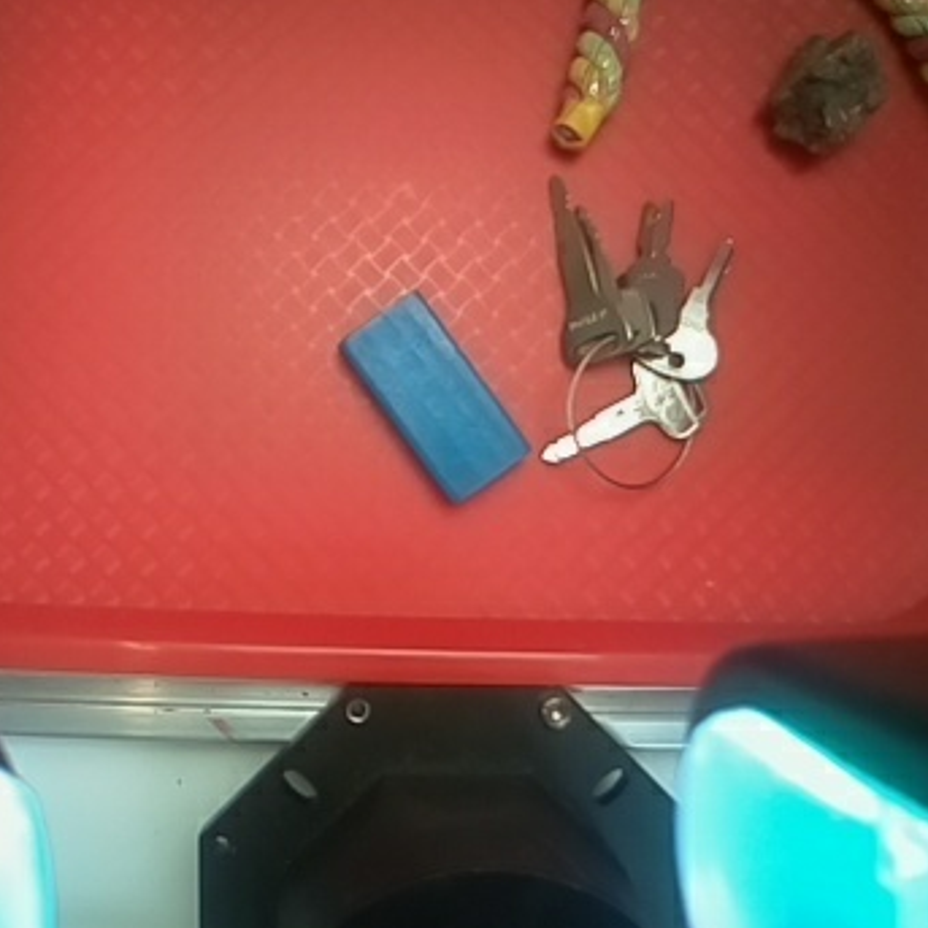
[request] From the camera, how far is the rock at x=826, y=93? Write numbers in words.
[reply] Eleven inches
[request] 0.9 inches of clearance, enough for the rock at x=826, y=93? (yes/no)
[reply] No
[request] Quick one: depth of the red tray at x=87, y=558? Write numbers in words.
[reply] Eleven inches
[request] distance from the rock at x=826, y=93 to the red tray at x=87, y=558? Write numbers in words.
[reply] Eleven inches
